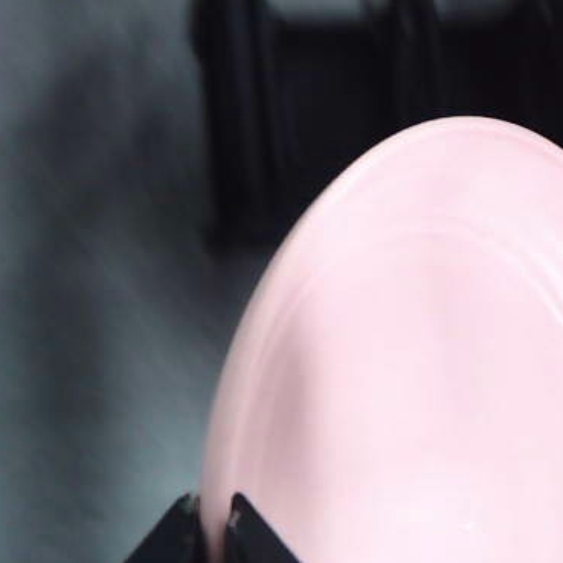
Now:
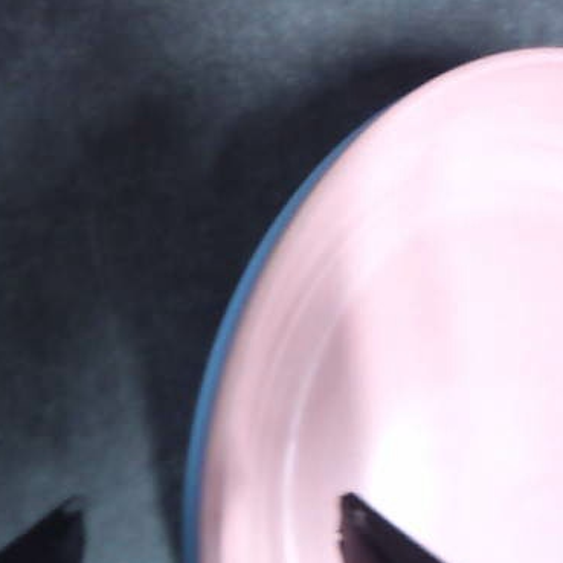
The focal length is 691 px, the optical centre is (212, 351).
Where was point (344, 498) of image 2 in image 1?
on the gripper
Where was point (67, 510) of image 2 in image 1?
on the gripper
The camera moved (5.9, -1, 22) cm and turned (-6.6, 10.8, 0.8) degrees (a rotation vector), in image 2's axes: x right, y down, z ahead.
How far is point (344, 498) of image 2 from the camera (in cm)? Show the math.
In image 1: it moves with the camera, so can't triangulate
Estimated depth ≈ 12.1 cm
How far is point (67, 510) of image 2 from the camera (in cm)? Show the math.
In image 1: it moves with the camera, so can't triangulate
Estimated depth ≈ 11.7 cm
